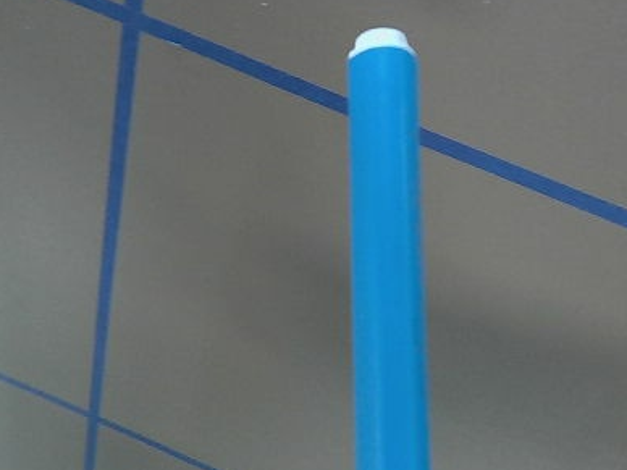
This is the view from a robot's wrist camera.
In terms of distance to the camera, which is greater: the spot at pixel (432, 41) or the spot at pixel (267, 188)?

The spot at pixel (267, 188)

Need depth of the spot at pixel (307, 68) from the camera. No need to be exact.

35 cm

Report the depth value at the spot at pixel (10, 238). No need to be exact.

51 cm

